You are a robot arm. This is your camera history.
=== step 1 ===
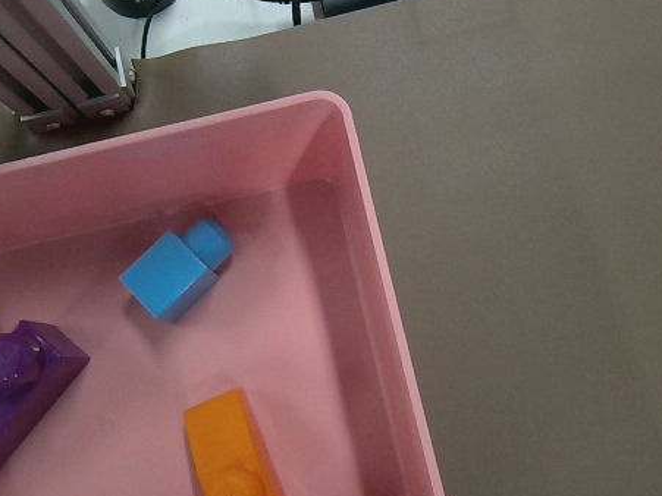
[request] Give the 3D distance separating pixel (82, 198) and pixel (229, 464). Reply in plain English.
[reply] Just about 15.5 centimeters.
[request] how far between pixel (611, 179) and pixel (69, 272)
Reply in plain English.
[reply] Roughly 31.8 centimeters.
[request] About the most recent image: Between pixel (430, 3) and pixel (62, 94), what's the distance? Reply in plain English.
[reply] Estimated: 22.6 centimeters.
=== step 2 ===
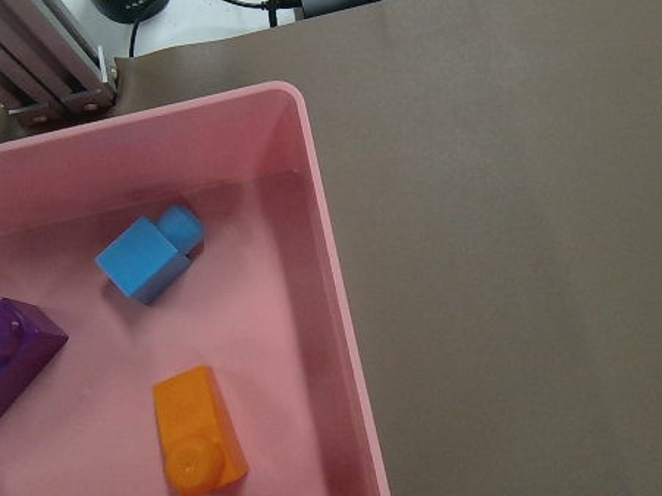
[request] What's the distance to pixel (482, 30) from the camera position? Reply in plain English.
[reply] Its depth is about 43.4 centimeters.
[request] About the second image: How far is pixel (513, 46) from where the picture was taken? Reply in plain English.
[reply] Approximately 43.1 centimeters.
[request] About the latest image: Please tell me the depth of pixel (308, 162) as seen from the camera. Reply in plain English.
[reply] The camera is 31.4 centimeters from pixel (308, 162).
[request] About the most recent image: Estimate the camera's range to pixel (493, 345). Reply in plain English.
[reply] It's 39.2 centimeters away.
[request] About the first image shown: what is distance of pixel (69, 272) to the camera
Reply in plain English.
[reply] About 39.4 centimeters from the camera.
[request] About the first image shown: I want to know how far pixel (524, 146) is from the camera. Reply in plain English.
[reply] About 39.9 centimeters from the camera.
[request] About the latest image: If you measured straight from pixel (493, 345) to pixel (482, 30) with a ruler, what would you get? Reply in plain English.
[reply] Close to 20.0 centimeters.
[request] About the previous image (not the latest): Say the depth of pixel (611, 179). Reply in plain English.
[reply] Approximately 39.3 centimeters.
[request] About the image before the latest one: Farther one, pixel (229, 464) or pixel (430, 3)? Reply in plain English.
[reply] It's pixel (430, 3).
